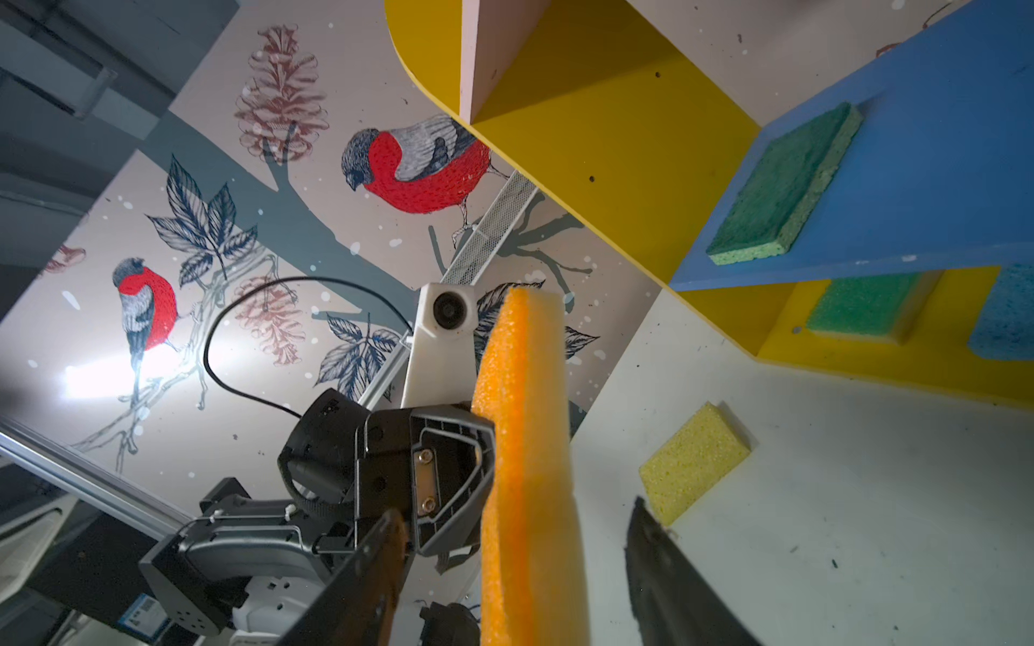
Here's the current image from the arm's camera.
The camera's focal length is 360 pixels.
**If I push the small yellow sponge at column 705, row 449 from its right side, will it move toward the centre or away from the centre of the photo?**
toward the centre

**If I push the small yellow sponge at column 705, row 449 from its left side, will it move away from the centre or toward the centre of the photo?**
away from the centre

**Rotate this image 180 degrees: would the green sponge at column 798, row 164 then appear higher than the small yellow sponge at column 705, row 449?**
no

